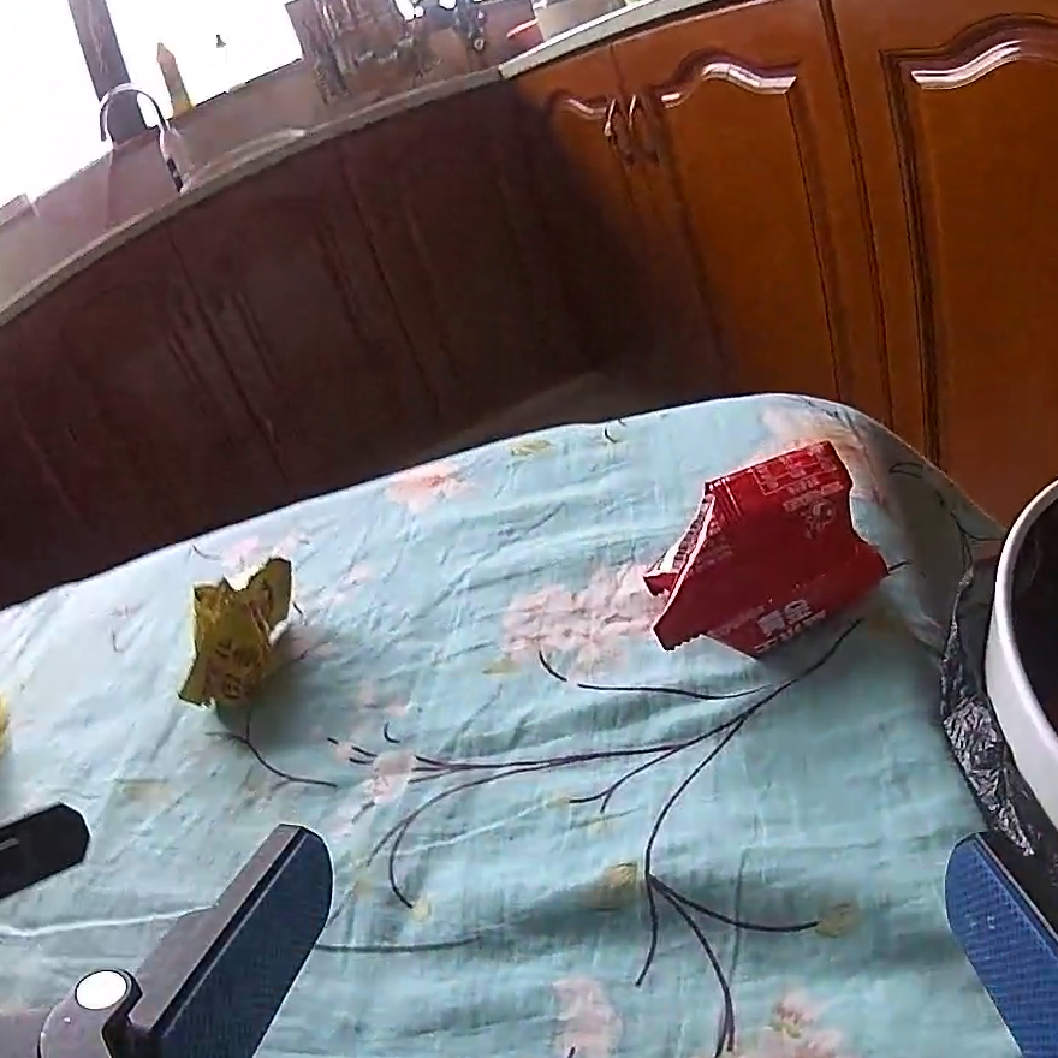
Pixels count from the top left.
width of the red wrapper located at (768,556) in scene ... 6.3 cm
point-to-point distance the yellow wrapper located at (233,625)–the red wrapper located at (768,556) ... 23.1 cm
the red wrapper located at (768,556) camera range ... 23.1 cm
